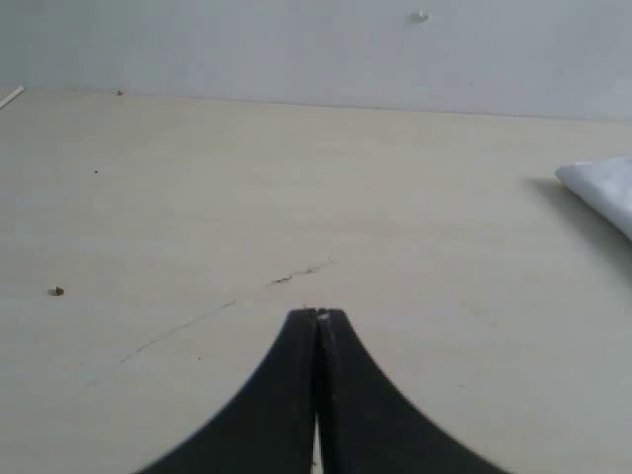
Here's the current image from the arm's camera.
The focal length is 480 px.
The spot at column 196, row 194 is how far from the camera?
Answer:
47.7 cm
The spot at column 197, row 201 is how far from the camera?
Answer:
46.6 cm
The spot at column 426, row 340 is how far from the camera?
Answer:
34.2 cm
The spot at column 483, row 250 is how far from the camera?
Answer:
42.9 cm
